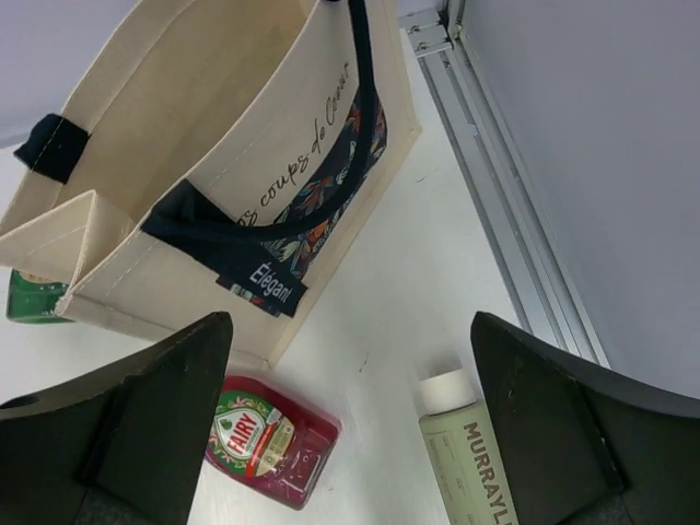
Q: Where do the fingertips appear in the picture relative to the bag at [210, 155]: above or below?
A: below
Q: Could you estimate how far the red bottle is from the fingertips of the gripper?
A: 0.300 m
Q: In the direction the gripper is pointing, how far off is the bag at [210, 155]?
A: 0.117 m
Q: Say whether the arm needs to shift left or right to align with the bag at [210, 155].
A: left
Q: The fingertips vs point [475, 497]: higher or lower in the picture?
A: higher
